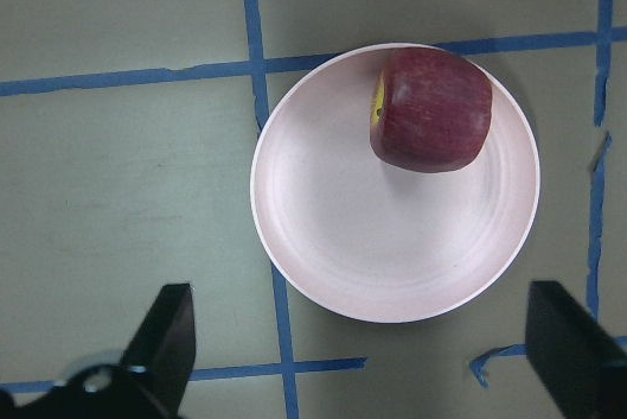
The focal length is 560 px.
Up/down to aim the fingers at the apple (camera frame) = up
L/R offset from the gripper to the apple (m) = right by 0.05
the plate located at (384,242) separation from fingertips (m) = 0.26
